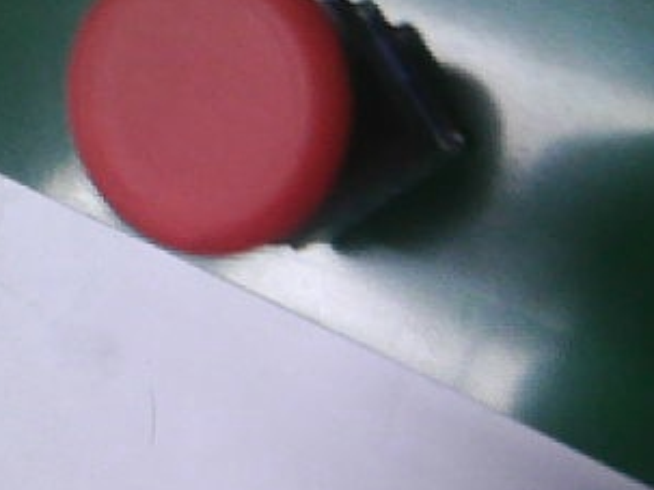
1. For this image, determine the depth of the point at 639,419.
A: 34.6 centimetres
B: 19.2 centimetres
B
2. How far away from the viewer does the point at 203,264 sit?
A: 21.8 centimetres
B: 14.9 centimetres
A
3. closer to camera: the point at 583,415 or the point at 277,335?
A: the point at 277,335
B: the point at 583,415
B
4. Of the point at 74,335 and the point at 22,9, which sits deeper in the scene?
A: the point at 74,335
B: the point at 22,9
A
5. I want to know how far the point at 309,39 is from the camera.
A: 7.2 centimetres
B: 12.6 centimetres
B
